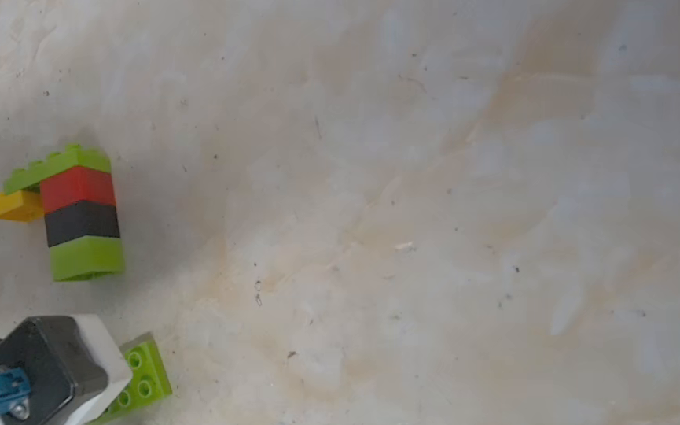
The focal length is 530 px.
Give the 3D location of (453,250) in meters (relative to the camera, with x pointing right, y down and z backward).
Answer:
(0.044, 0.016, -0.253)

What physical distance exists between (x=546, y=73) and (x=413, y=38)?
53 millimetres

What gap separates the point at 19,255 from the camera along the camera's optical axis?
0.320 meters

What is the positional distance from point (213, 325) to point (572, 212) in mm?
164

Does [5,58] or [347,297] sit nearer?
[347,297]

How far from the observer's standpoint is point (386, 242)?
0.260 meters

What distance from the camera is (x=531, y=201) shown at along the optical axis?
0.812 feet

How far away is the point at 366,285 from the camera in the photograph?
10.25 inches

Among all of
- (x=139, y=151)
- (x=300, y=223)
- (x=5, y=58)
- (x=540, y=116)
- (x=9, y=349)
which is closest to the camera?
(x=9, y=349)

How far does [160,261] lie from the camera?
0.949 feet

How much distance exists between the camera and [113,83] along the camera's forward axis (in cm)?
30.7

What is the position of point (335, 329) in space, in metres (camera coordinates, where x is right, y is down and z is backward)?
(-0.004, 0.053, -0.262)

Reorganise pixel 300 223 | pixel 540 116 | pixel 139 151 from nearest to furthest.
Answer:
pixel 540 116, pixel 300 223, pixel 139 151

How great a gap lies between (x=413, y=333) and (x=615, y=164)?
0.305 ft

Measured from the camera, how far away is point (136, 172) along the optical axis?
0.298 meters

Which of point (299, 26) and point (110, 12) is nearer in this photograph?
point (299, 26)

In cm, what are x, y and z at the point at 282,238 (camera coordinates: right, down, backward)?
(-3.0, 1.3, -27.2)

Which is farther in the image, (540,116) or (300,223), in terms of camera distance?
(300,223)

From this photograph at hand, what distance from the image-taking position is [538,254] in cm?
24.5

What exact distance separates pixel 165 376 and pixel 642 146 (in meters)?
0.228

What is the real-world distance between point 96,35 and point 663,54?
273mm

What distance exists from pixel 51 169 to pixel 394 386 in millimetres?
214

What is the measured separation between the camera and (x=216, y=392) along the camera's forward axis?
0.275 meters
